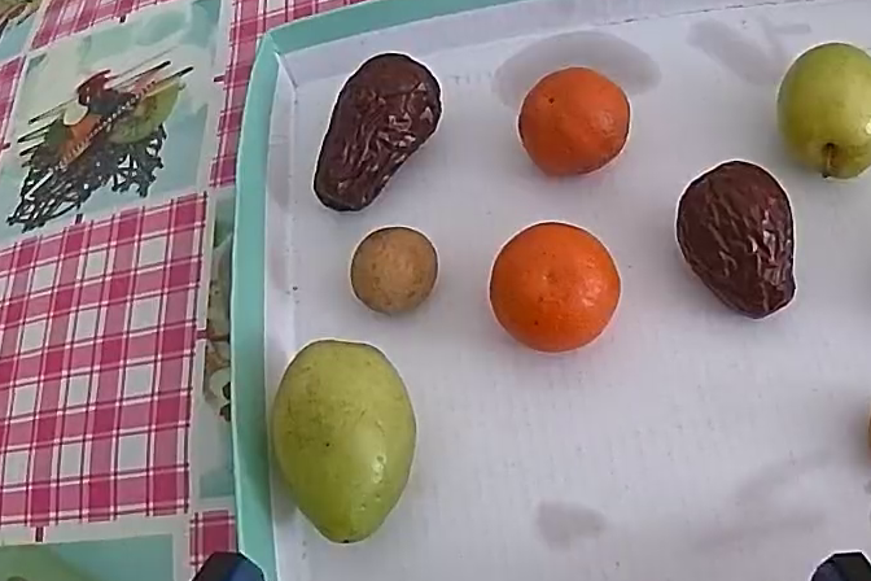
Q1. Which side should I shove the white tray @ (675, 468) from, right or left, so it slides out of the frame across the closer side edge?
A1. Left

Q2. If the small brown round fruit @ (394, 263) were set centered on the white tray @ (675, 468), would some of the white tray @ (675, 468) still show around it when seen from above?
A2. Yes

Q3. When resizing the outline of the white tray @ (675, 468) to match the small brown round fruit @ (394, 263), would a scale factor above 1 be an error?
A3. Yes

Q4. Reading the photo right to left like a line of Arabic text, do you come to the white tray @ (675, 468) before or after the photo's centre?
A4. Before

